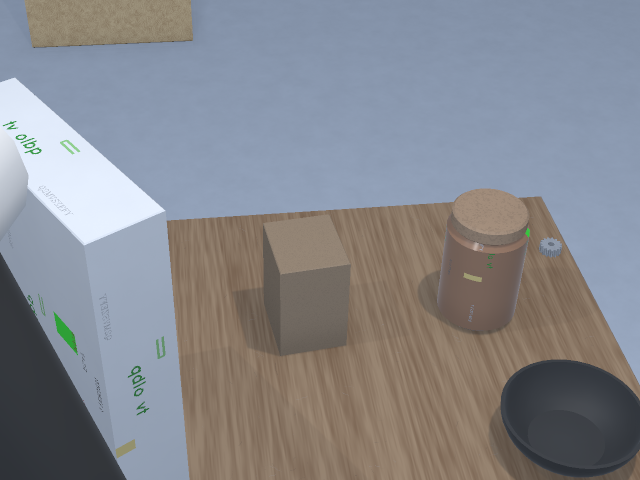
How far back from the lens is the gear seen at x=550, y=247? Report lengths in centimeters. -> About 104 centimeters
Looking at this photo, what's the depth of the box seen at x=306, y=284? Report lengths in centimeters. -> About 87 centimeters
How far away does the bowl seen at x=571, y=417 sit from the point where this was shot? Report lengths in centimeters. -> About 87 centimeters
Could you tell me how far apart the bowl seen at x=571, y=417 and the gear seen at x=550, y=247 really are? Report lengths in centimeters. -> About 23 centimeters
